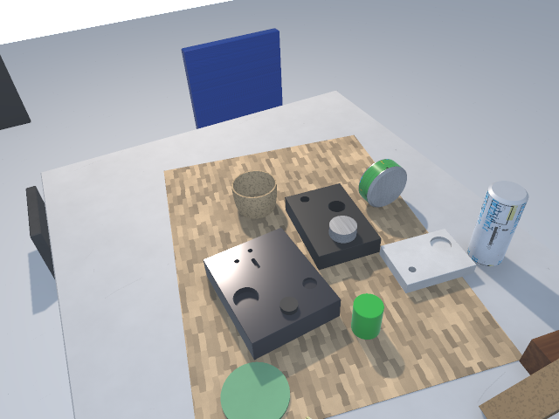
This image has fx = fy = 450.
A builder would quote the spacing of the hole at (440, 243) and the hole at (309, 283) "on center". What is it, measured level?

23.0 cm

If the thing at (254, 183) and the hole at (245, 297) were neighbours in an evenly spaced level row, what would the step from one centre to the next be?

24.1 cm

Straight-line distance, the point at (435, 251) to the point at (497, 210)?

11.5 cm

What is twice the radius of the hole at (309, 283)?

2.1 cm

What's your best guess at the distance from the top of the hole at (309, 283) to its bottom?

0.5 cm

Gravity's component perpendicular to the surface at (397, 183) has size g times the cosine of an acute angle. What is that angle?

90°

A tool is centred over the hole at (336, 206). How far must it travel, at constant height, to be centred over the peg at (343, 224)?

6.7 cm

